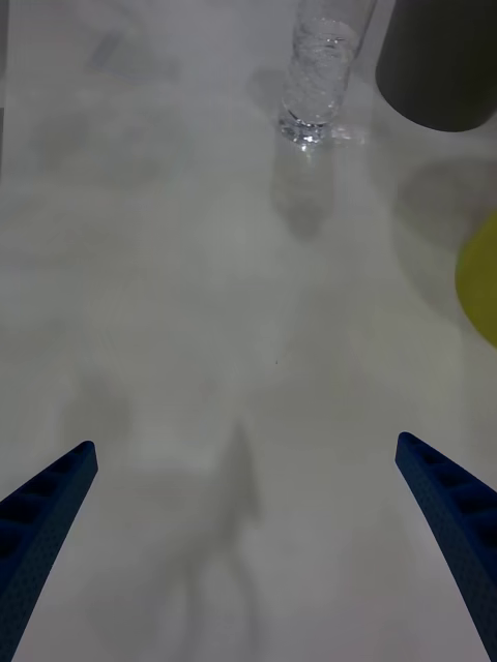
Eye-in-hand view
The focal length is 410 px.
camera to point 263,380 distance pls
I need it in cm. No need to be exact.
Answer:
Roughly 34 centimetres from the viewpoint.
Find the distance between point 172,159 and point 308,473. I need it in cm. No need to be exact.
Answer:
About 33 centimetres.
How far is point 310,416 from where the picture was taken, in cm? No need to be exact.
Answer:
The depth is 33 centimetres.
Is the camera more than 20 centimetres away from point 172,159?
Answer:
Yep.
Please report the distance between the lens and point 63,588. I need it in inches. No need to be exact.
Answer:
10 inches, roughly.
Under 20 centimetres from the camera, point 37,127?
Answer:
Nope.
